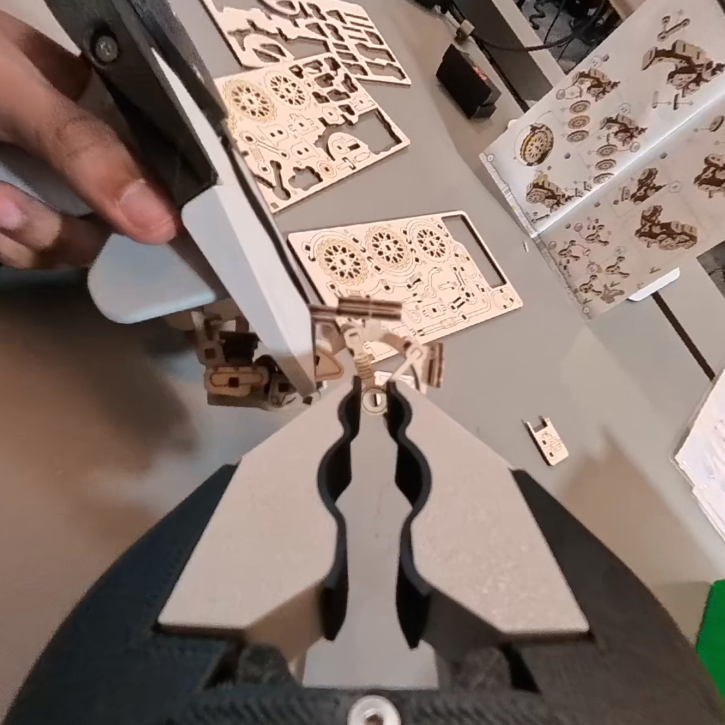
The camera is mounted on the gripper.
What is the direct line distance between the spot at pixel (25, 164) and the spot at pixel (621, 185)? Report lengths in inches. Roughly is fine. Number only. 15
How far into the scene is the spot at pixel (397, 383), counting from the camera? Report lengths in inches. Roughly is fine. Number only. 5
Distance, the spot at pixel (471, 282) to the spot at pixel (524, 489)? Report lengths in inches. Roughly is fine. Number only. 10
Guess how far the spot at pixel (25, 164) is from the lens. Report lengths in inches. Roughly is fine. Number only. 6
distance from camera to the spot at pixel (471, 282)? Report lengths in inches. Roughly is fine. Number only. 13
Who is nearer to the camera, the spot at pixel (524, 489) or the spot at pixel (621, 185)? spot at pixel (524, 489)
